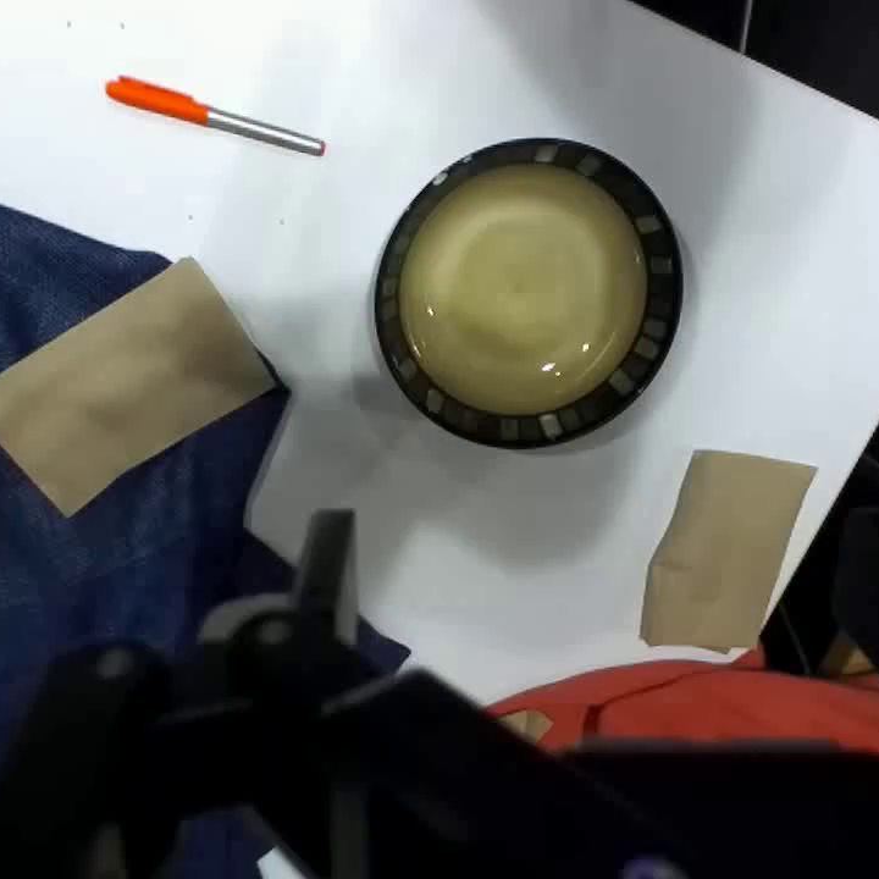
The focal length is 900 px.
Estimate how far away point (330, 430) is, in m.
0.652
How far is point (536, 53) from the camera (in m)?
0.580
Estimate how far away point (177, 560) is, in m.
0.628
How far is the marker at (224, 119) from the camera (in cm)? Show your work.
Physical span ~ 13.9 cm
Edges: (106, 84), (325, 150)
Apparent span = sqrt((325 - 106)**2 + (150 - 84)**2) = 229 px
Distance from the camera = focal length * physical span / apparent span = 900 * 13.9 / 229 = 54.6 cm
